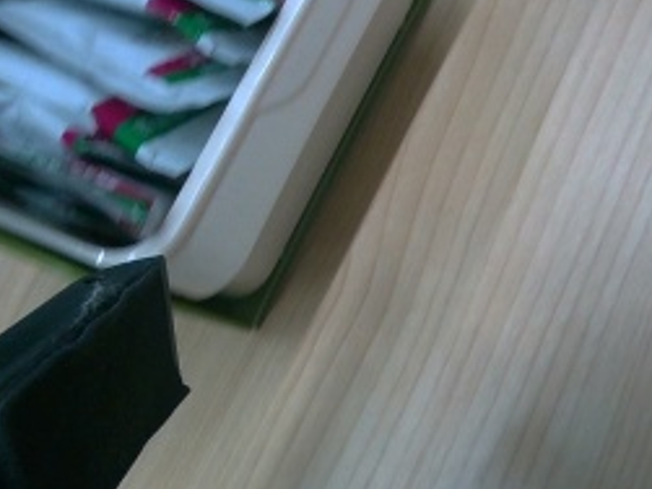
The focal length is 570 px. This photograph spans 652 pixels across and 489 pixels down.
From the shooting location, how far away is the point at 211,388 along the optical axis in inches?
7.41

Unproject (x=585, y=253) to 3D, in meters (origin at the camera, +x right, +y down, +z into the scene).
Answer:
(0.060, 0.002, 0.124)

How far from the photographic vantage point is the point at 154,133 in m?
0.131

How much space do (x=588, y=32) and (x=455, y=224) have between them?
0.211ft

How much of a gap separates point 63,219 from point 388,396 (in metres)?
0.085

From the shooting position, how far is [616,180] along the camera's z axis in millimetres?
126

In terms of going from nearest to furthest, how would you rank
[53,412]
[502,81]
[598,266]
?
1. [53,412]
2. [598,266]
3. [502,81]

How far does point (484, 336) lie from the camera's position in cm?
13.2

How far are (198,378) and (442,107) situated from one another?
4.70 inches

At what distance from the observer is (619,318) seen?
0.113 m

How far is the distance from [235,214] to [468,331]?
62mm

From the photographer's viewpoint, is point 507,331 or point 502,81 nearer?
point 507,331

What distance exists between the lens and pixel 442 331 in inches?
5.52

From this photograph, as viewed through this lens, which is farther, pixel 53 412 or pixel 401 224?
pixel 401 224

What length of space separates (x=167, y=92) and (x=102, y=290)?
67 millimetres

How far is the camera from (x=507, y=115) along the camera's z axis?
0.509 ft

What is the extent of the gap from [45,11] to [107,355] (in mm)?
96

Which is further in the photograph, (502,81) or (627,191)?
(502,81)

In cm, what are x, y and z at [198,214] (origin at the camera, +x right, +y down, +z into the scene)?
(-2.6, -0.6, 12.3)

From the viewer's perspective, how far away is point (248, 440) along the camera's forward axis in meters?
0.169

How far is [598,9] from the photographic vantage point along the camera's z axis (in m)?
0.150

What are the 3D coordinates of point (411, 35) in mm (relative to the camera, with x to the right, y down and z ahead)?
(30, -73, 197)

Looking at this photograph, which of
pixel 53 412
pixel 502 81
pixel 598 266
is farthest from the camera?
pixel 502 81
